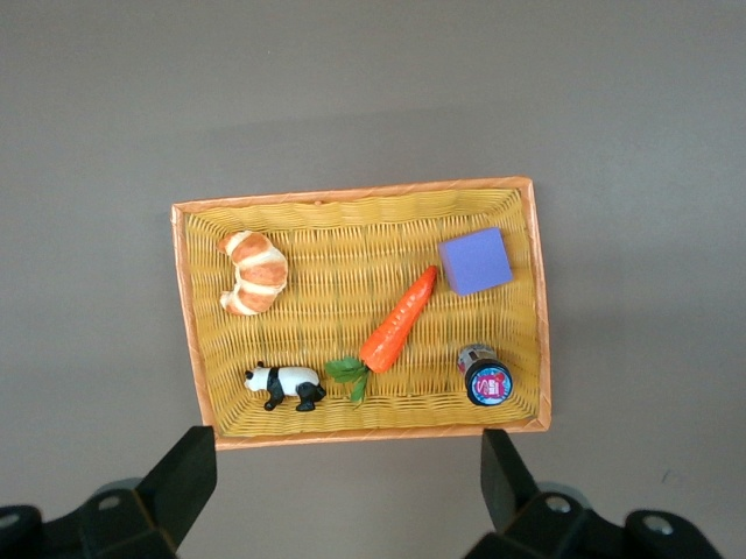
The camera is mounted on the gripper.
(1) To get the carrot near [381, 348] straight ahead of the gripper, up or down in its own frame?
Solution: down
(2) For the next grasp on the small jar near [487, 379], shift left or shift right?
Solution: right
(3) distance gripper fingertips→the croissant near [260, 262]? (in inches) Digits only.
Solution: 14.6
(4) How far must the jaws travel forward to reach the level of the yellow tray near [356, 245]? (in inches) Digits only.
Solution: 15.5
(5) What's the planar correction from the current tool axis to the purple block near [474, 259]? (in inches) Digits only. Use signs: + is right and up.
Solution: 4.5, 2.4
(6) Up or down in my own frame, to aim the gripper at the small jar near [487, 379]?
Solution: down
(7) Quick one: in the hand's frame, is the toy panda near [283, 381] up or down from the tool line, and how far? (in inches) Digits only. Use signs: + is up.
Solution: -3.3
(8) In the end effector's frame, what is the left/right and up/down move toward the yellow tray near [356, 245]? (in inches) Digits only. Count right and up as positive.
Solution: -0.6, 3.0
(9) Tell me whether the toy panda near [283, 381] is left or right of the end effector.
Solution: left
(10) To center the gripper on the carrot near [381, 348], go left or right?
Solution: right
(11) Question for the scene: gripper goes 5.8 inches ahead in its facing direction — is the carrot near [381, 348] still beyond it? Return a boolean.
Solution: true
